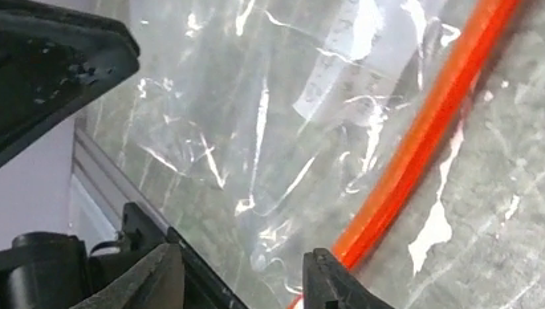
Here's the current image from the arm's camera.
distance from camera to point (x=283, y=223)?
0.367 metres from the camera.

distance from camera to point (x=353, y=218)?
0.302 metres from the camera.

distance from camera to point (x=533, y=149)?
0.228 metres from the camera.

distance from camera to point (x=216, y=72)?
0.429 metres from the camera.

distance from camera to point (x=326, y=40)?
0.329 metres from the camera.

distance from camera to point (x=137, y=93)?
0.557 metres from the camera.

